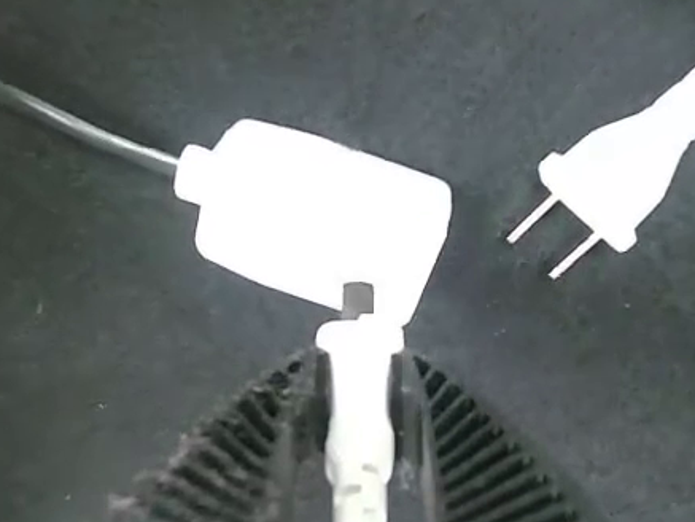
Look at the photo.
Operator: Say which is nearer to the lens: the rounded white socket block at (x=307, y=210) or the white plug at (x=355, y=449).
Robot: Of the two, the rounded white socket block at (x=307, y=210) and the white plug at (x=355, y=449), the one nearest the camera is the white plug.
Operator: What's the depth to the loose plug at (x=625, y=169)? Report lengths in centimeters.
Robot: In this image, the depth of the loose plug at (x=625, y=169) is roughly 13.9 centimetres.
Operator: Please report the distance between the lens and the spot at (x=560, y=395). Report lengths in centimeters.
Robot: The camera depth at the spot at (x=560, y=395) is 18.2 centimetres.
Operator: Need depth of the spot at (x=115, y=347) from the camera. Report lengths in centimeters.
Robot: The spot at (x=115, y=347) has a depth from the camera of 19.2 centimetres.
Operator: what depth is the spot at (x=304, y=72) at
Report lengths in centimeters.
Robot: The spot at (x=304, y=72) sits 14.8 centimetres from the camera.
